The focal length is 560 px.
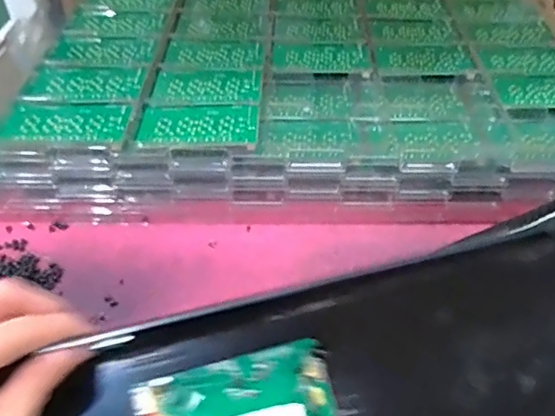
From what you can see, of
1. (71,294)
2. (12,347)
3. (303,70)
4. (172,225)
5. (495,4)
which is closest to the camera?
(12,347)

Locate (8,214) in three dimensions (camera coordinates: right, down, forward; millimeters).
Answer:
(-247, 6, 542)

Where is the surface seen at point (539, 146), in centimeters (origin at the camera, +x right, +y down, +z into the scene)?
(25.1, -5.9, 51.5)

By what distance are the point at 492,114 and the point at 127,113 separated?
357mm

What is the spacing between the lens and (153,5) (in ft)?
2.383

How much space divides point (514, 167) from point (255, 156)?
0.233 meters

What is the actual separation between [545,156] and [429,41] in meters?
0.225

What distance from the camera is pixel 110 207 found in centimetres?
52.8

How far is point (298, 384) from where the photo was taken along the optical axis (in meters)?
0.328

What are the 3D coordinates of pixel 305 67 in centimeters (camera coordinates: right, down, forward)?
(3.2, -15.2, 61.1)

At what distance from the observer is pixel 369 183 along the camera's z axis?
1.654 feet

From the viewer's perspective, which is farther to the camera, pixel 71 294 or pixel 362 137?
pixel 362 137

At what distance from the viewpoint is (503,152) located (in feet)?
1.684

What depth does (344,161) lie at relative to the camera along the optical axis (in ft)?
1.625

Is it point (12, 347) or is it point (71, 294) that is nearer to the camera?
point (12, 347)

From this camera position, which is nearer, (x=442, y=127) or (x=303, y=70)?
(x=442, y=127)

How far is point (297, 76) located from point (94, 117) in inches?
8.16

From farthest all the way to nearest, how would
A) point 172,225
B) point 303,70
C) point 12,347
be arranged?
point 303,70
point 172,225
point 12,347

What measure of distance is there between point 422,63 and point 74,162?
1.234 feet

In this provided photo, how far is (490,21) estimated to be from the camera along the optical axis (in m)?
0.689

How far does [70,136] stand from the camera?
0.518 m

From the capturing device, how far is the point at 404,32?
67.3 cm

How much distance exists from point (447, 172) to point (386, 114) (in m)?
0.106
